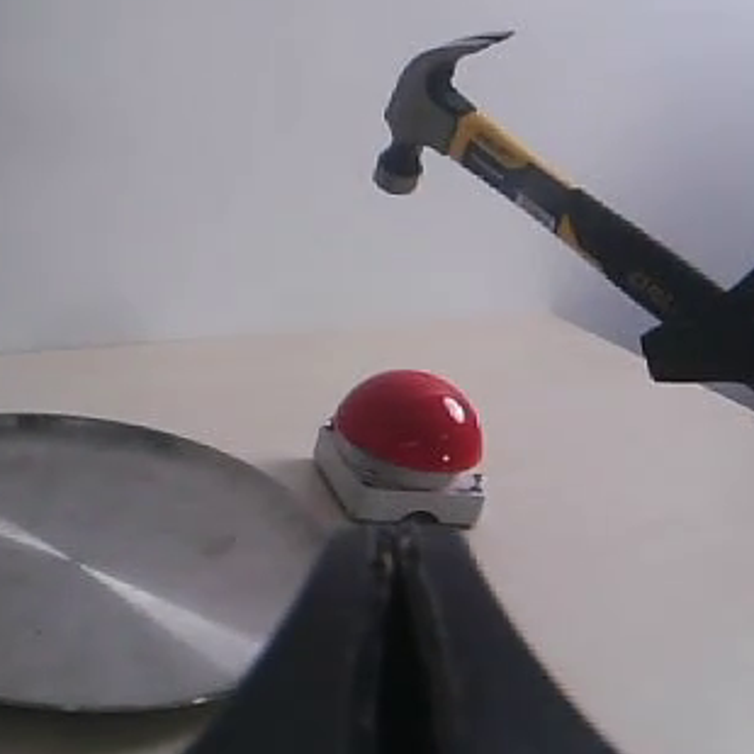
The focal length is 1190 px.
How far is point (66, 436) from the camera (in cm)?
67.8
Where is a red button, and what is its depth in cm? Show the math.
Pixel: (404, 417)
Edges: (342, 405), (480, 433)
Size in pixels = sqrt((480 - 342)**2 + (433 - 405)**2) = 141 px
Physical size ~ 8.4 cm
Distance from the camera = focal length * physical size / size in pixels = 1190 * 8.4 / 141 = 70.9 cm
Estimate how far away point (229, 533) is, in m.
0.63
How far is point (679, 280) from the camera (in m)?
0.54
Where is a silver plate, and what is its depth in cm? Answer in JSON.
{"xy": [69, 563], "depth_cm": 57.1}
